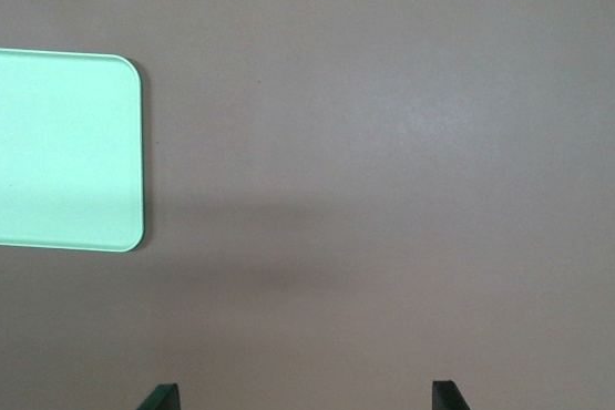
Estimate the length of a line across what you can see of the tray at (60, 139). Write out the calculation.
Actual span ~ 26.7 cm
Opposite edges: (60, 52), (60, 247)
Apparent span = 247 - 52 = 195 px
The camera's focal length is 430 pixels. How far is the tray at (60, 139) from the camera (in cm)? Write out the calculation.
Depth = focal length * actual span / apparent span = 430 * 26.7 / 195 = 58.9 cm
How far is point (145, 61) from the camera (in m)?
0.565
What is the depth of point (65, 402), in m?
0.665
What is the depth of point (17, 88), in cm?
57.1
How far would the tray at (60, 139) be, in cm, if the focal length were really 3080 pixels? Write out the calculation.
Depth = focal length * actual span / apparent span = 3080 * 26.7 / 195 = 421.7 cm
